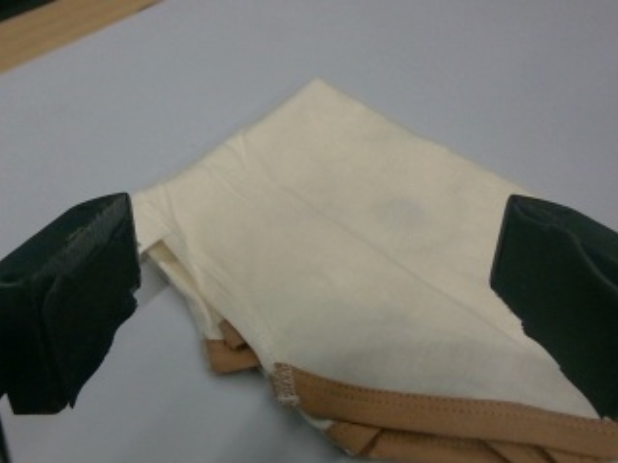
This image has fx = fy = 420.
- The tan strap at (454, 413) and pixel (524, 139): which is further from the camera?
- Pixel (524, 139).
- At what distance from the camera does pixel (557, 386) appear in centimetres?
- 14.9 centimeters.
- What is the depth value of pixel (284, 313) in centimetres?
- 15.5 centimeters.
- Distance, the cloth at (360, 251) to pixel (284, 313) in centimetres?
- 4.4 centimeters.
